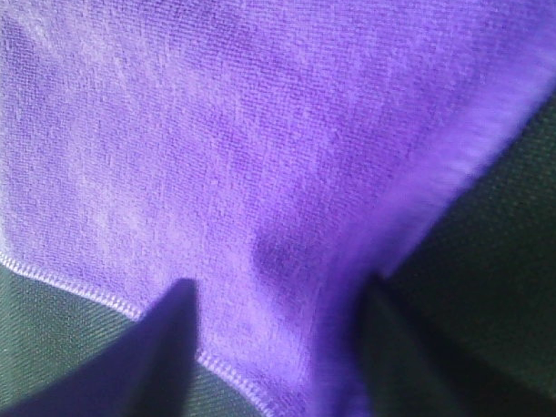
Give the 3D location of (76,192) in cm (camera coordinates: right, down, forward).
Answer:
(-7.1, -0.6, 16.1)

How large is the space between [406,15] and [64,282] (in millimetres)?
154

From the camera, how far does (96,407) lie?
6.6 centimetres

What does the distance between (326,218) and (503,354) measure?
0.052m

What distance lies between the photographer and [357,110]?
108 mm

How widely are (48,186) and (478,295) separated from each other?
0.478 ft

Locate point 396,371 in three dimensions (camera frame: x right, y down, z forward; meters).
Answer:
(0.024, 0.033, 0.094)

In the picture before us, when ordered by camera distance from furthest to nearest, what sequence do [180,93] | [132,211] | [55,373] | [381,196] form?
[55,373] > [132,211] > [180,93] > [381,196]

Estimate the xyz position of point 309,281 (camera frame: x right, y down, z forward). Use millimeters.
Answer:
(9, 20, 124)

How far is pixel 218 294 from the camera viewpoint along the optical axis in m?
0.142

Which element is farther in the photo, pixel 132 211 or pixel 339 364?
pixel 132 211

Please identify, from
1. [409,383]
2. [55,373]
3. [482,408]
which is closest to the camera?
[482,408]

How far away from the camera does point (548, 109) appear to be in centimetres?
9.1

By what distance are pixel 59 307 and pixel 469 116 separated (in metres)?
0.165

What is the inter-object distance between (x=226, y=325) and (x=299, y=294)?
0.100 feet

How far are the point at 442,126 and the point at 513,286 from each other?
0.039m

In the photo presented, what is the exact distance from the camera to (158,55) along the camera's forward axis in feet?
0.424

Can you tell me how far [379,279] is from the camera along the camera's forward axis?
11.2 centimetres

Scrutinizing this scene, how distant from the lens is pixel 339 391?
12.6cm

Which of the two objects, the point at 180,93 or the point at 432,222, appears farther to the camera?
the point at 180,93

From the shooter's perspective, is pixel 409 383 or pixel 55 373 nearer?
pixel 409 383

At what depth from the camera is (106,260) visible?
16.4 centimetres

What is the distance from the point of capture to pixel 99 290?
0.559 ft
